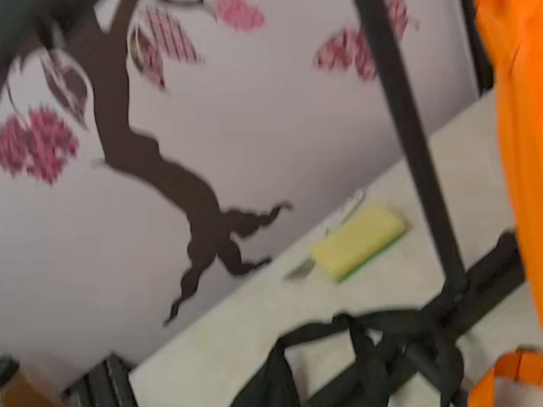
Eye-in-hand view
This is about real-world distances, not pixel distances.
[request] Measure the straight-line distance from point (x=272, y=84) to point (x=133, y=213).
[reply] 24.9 centimetres
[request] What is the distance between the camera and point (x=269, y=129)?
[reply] 75.4 centimetres
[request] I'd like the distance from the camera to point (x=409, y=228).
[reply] 64.8 centimetres
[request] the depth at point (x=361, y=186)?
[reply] 84.4 centimetres
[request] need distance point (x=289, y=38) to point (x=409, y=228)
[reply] 29.0 centimetres
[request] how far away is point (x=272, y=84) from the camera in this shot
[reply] 73.9 centimetres
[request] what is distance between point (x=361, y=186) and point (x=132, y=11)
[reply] 40.0 centimetres
